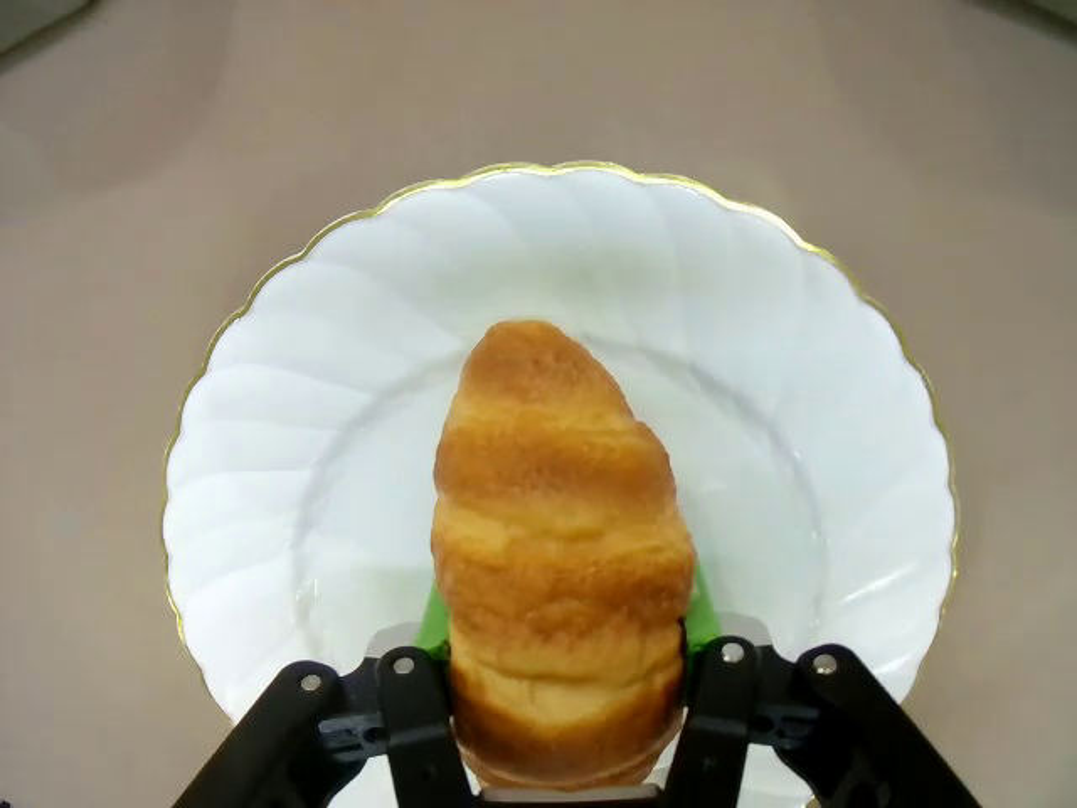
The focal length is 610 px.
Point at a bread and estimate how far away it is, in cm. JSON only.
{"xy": [562, 542], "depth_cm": 10.9}
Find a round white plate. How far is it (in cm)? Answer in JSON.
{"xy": [783, 396], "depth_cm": 13.5}
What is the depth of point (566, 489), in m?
0.110
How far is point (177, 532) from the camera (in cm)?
14.7
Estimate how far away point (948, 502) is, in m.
0.135
